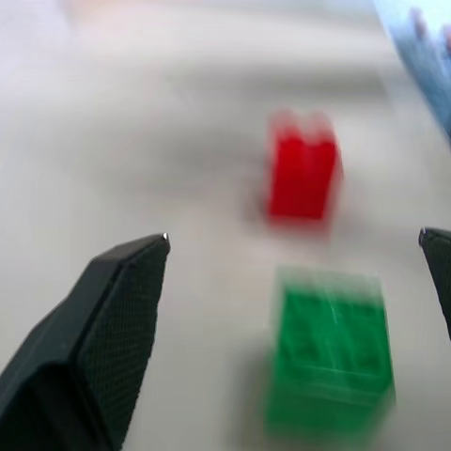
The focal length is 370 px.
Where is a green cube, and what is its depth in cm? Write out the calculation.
Position in the image: (331, 389)
Edge pixels: (276, 350), (390, 362)
Apparent size = √((390 - 276)² + (362 - 350)²) = 115 px
Real size ≈ 3.1 cm
Distance = focal length × real size / apparent size = 370 × 3.1 / 115 = 10.0 cm
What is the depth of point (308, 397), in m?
0.101
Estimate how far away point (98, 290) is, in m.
0.067
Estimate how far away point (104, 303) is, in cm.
6.5
